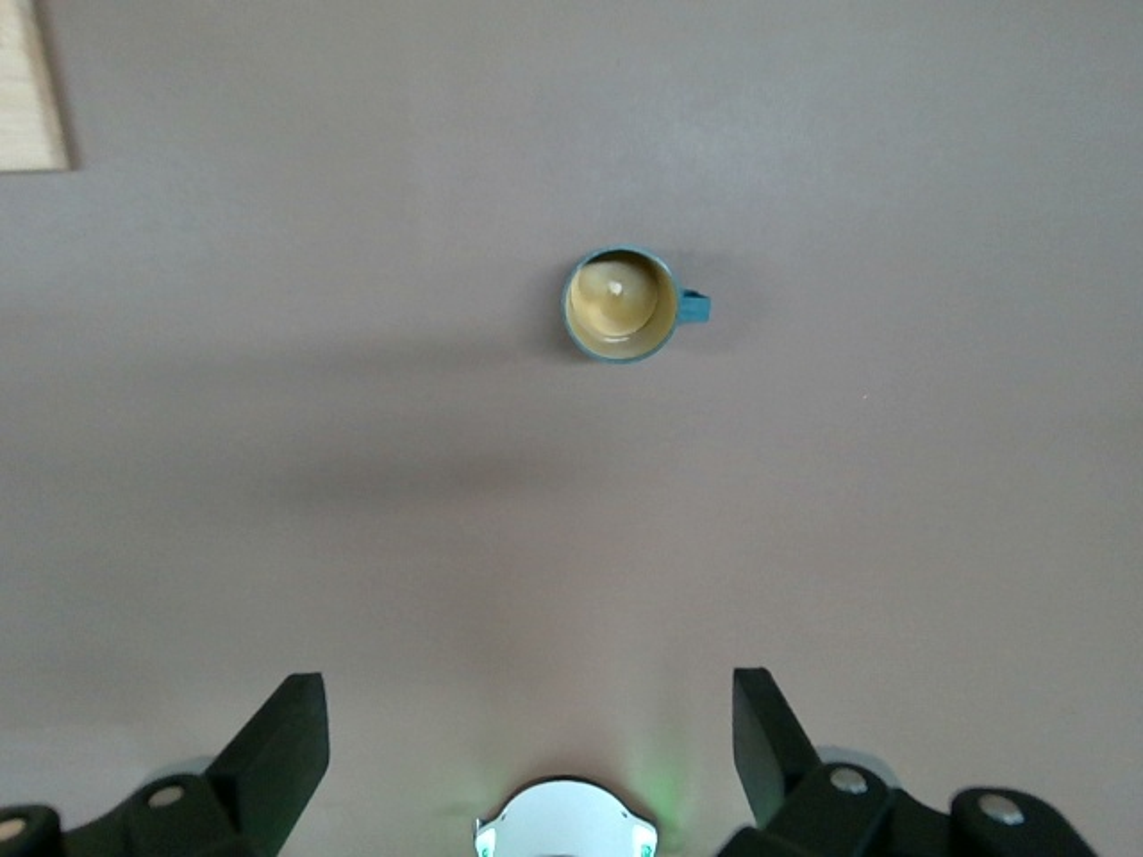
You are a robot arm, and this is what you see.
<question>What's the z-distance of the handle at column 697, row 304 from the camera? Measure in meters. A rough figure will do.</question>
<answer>0.51 meters</answer>
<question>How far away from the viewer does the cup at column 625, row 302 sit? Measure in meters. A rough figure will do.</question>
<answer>0.57 meters</answer>
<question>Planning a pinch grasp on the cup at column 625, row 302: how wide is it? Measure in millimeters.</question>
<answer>93 millimeters</answer>
